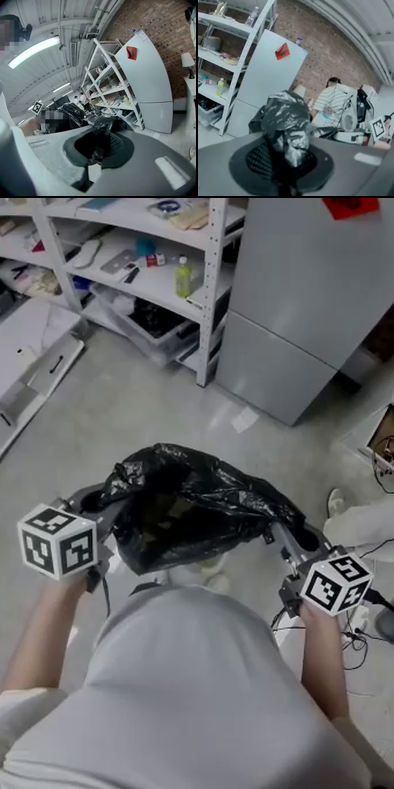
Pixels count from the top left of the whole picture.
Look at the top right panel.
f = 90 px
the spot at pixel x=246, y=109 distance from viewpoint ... 96.4 cm
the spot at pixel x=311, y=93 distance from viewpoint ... 191.3 cm
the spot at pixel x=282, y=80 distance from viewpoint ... 95.1 cm
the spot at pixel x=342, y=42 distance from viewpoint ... 168.1 cm
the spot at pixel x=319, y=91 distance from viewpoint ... 196.8 cm
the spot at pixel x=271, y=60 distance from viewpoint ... 82.3 cm
